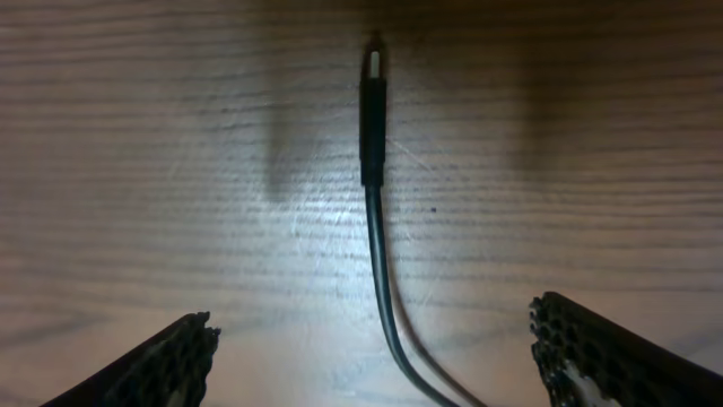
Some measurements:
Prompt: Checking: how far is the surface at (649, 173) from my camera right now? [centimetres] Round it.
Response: 11 cm

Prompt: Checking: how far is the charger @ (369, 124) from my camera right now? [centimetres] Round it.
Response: 10 cm

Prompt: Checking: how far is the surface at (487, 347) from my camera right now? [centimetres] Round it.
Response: 15 cm

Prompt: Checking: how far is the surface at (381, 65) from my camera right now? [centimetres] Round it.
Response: 10 cm

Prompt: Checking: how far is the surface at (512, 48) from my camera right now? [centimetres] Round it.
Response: 10 cm

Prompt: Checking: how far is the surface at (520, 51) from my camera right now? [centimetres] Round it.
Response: 10 cm

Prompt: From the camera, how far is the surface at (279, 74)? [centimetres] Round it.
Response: 10 cm

